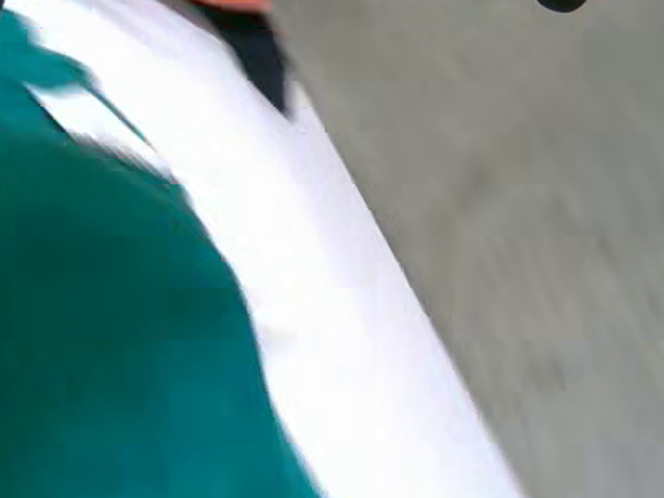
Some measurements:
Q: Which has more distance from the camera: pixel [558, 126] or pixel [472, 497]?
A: Pixel [558, 126].
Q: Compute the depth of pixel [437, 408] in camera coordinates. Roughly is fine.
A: Around 50 centimetres.
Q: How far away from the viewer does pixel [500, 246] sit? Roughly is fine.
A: Around 61 centimetres.
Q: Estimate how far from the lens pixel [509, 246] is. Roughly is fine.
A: Around 61 centimetres.
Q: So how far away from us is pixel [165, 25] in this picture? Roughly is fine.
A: Around 44 centimetres.
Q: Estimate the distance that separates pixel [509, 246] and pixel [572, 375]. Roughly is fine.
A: Around 12 centimetres.
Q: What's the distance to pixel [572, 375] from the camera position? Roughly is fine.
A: Around 57 centimetres.
